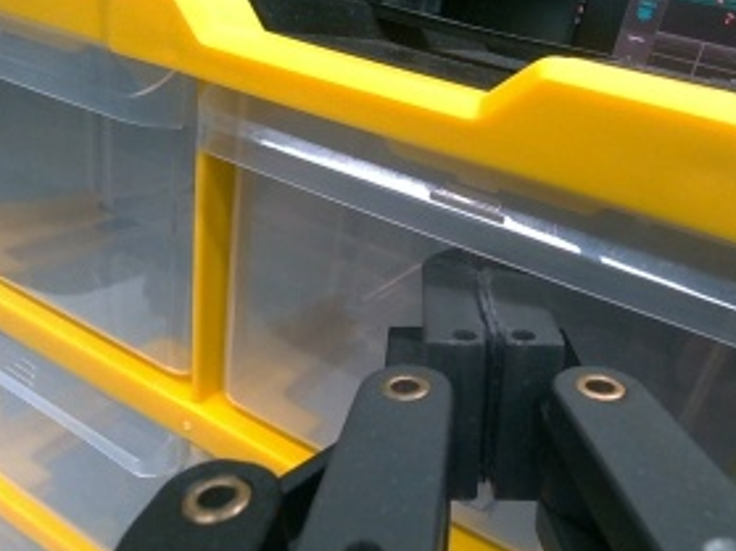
From where this photo was taken, how far away is the monitor at pixel (721, 19) in cm?
Approximately 111.4 centimeters.

Could you tell me how far apart the monitor at pixel (721, 19) and pixel (228, 212) really are in cm?
Estimated: 134.0 centimeters.

please estimate depth for pixel (695, 309)
In cm, please.
Approximately 7.2 centimeters.

distance camera pixel (700, 354)
In cm, please.
It's 7.8 centimeters away.

Depth to pixel (663, 341), please. In cm, please.
Pixel (663, 341) sits about 8.0 centimeters away.

How long would a straight line from pixel (695, 309) to pixel (639, 17) be in cm?
Estimated: 133.5 centimeters.

How far does pixel (228, 212) lie from the point of view of this shot in cm?
Approximately 13.4 centimeters.

